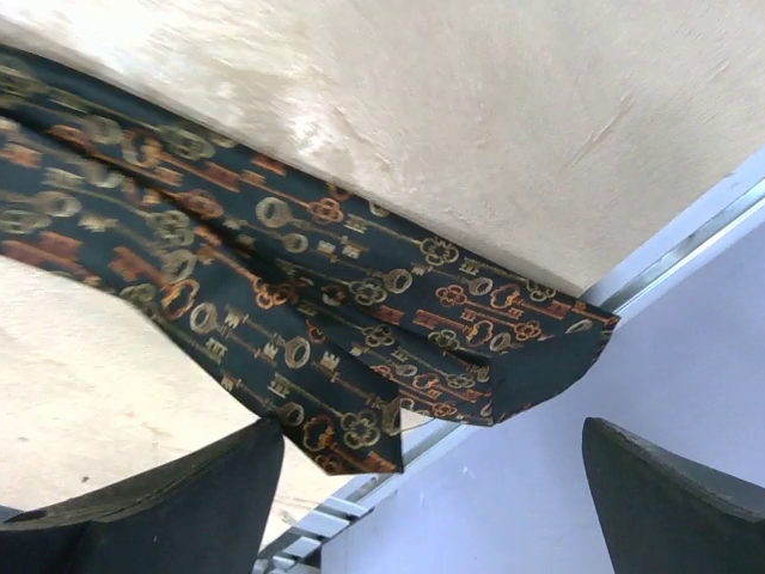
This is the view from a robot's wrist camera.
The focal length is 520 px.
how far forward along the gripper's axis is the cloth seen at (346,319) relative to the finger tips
4.5 centimetres ahead.
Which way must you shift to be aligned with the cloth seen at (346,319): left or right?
That's left.
